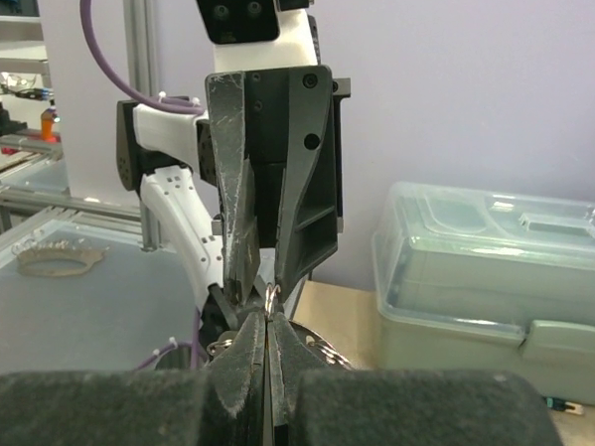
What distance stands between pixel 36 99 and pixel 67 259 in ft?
2.766

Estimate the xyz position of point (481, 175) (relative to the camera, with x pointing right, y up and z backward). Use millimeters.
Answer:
(280, 73, -675)

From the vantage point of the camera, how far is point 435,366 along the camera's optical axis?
1.842ft

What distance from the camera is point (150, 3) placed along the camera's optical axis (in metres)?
0.645

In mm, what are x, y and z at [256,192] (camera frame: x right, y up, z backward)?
(-23, 17, -235)

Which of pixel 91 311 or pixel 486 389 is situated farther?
pixel 91 311

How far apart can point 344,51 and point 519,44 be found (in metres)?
0.233

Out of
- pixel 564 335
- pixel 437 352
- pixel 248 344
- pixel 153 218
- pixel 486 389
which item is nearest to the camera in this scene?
pixel 486 389

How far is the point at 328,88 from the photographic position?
21.9cm

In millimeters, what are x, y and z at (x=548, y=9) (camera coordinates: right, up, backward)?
(323, 275, -570)

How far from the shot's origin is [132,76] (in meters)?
0.682

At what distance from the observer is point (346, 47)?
2.079 ft

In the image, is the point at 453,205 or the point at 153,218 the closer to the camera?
the point at 453,205

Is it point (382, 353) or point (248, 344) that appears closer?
point (248, 344)

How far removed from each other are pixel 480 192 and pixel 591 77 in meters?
0.202

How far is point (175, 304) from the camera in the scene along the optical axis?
67.1 cm

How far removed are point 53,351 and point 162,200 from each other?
260 millimetres

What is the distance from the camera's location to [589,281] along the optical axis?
492 mm

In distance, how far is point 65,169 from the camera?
1210 mm

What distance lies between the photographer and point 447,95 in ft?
2.090

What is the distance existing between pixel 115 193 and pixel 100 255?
0.250 meters

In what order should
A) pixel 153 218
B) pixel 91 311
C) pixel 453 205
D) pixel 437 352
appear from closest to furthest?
pixel 437 352 → pixel 453 205 → pixel 91 311 → pixel 153 218
